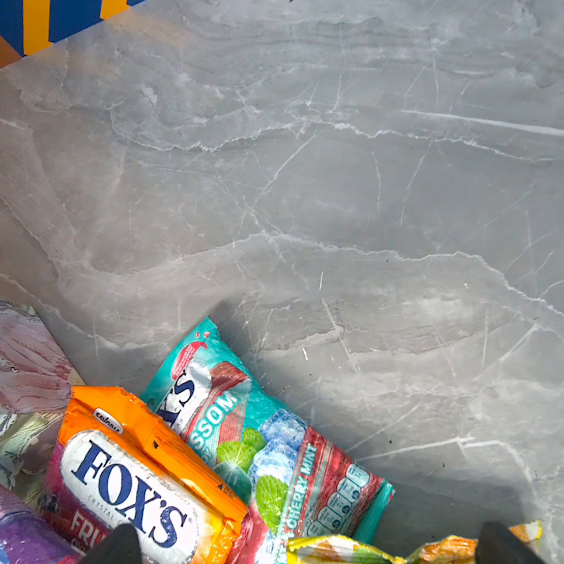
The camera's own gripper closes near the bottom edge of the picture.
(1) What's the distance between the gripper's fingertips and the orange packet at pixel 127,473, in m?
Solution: The orange packet at pixel 127,473 is located 0.154 metres from the end effector's fingertips.
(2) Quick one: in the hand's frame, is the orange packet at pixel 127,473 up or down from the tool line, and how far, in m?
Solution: The gripper's vertical error to the orange packet at pixel 127,473, expressed in its own frame, is 0.072 metres down.
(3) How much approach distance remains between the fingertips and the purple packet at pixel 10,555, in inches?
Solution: For the fingertips to be even with the purple packet at pixel 10,555, the arm must advance 2.2 inches.
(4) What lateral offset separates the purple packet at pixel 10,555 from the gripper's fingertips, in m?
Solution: Measured sideways from the fingers, the position of the purple packet at pixel 10,555 is 0.146 metres to the left.
